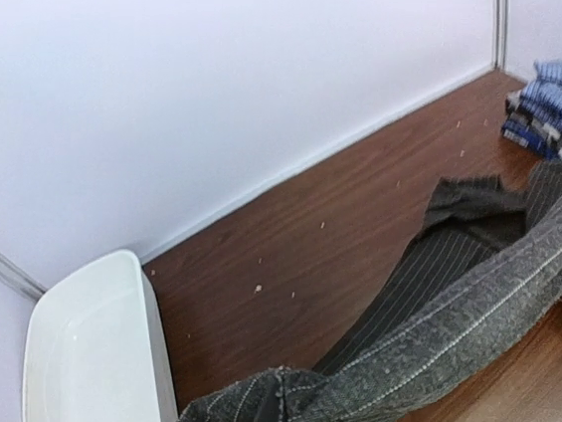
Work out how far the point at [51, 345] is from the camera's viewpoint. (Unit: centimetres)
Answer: Approx. 47.3cm.
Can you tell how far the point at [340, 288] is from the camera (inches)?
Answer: Approx. 17.2in.
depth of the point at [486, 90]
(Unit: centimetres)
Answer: Approx. 61.4cm.
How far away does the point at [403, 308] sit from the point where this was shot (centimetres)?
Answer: Approx. 38.6cm.
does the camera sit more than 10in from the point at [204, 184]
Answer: Yes.
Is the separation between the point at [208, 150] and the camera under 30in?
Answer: Yes.
